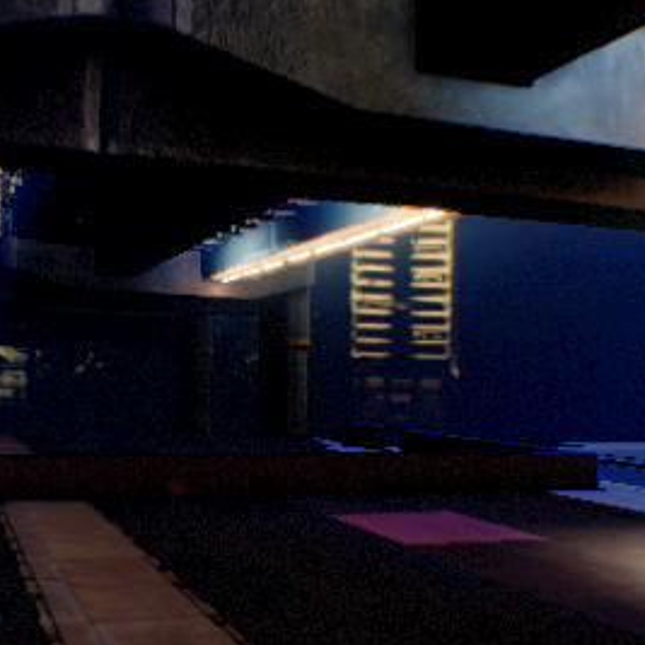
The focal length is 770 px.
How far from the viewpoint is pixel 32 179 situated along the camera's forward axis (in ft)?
98.2

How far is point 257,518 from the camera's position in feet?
51.0

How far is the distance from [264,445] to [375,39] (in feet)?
74.3

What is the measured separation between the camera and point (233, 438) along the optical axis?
35664 mm

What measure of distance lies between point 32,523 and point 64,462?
121 inches

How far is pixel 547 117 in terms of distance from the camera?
13.6 meters

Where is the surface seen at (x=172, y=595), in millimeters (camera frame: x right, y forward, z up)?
(-1967, 9688, -3529)

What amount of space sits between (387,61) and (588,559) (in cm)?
860

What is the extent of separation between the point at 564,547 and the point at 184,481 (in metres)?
8.16

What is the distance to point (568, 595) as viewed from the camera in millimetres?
11178

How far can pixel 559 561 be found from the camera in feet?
43.6

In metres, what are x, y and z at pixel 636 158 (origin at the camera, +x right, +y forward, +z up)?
(5.26, 14.93, 2.84)

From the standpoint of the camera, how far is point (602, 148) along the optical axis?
46.8 ft

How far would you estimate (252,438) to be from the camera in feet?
118

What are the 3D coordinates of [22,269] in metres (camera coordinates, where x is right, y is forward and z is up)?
(-13.93, 33.85, 2.45)

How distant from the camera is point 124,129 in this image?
11.7 metres

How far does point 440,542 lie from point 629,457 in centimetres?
2412
